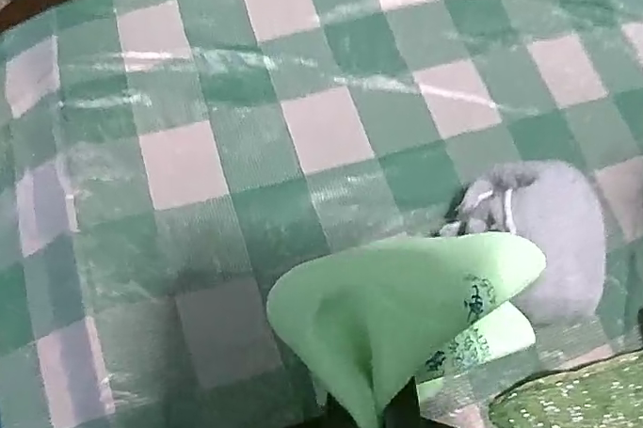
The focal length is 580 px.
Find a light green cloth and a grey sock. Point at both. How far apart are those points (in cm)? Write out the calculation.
Light green cloth: at (364, 314), depth ~ 10.5 cm
Grey sock: at (542, 199), depth ~ 17.3 cm
Difference across the image ~ 6.0 cm
Depth difference = 17.3 - 10.5 = 6.8 cm
Total distance = sqrt(difference across the image**2 + depth difference**2) = sqrt(6.0**2 + 6.8**2) = 9.1 cm
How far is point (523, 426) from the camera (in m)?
0.184
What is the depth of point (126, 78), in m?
0.225
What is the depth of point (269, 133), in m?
0.228
